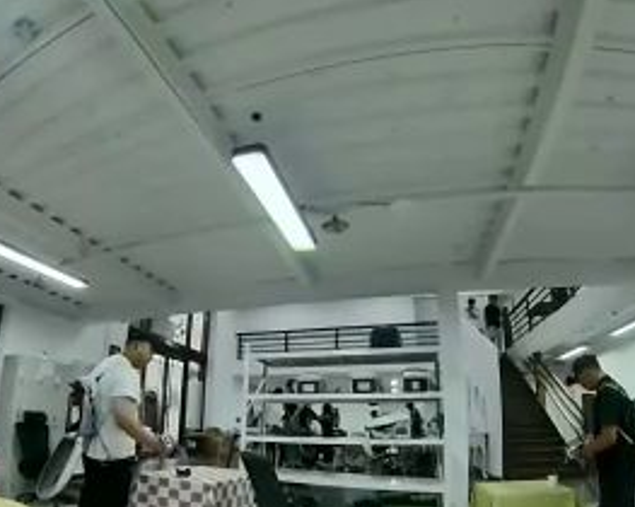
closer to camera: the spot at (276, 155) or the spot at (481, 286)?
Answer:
The spot at (276, 155)
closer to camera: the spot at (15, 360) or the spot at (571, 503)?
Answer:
The spot at (571, 503)
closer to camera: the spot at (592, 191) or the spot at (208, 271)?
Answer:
The spot at (592, 191)
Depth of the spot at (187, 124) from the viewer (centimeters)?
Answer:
191 cm
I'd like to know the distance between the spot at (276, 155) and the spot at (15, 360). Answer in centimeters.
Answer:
414 cm
